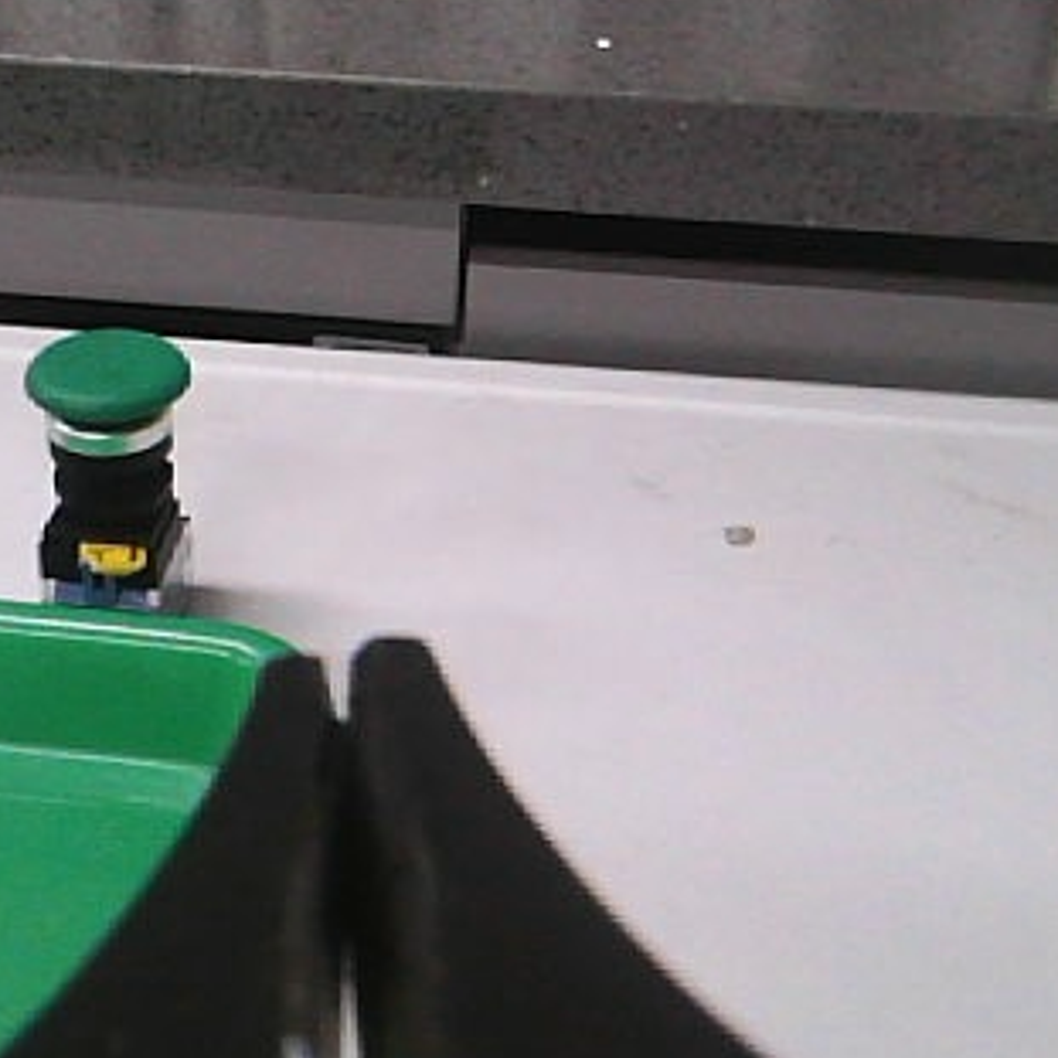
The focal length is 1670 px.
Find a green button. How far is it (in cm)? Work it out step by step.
Location: (103, 375)
Edge pixels: (25, 379), (188, 379)
Size in the image = 188 - 25 = 163 px
Real size ≈ 3.7 cm
Depth = focal length * real size / size in the image = 1670 * 3.7 / 163 = 37.9 cm
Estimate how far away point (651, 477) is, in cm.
49.3
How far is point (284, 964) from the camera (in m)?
0.07
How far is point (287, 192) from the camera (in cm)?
54.3
